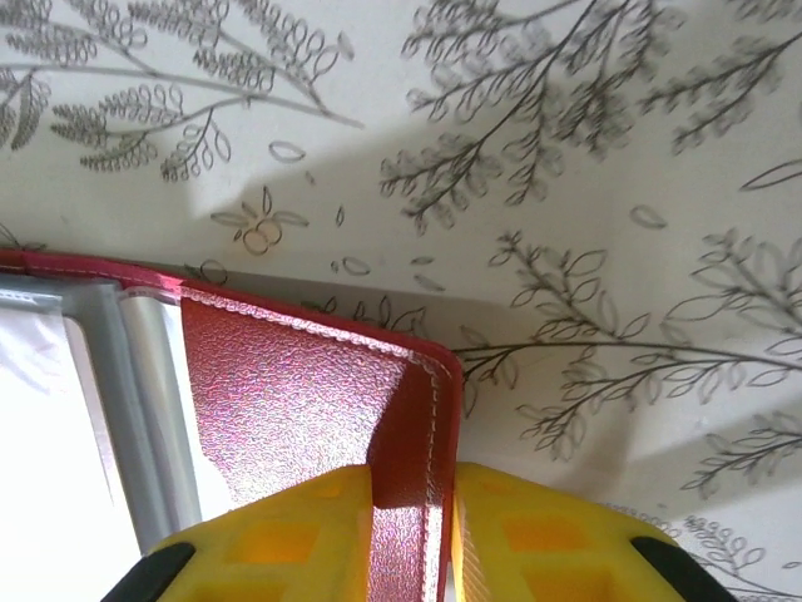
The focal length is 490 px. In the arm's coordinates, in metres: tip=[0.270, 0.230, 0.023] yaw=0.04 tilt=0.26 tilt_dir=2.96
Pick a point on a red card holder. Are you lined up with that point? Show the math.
Red card holder: pixel (305, 394)
Going straight down, the gripper lands at: (411, 486)
Gap right in the image ≈ -0.021 m
Gap up in the image ≈ 0.016 m
Image right, in the arm's axes = (cos(yaw), sin(yaw)) = (cos(0.04), sin(0.04)) = (0.999, 0.040)
Image up, in the arm's axes = (-sin(yaw), cos(yaw)) = (-0.040, 0.999)
Move = gap right × image right + gap up × image up = -0.021 × (0.999, 0.040) + 0.016 × (-0.040, 0.999) = (-0.022, 0.015) m
Target = tip + move = (0.270, 0.230) + (-0.022, 0.015) = (0.248, 0.245) m
Distance to move = √((-0.022)² + 0.015²) = 0.027 m
Lined up (within 0.02 m)? 0.027 ≥ 0.02, so no
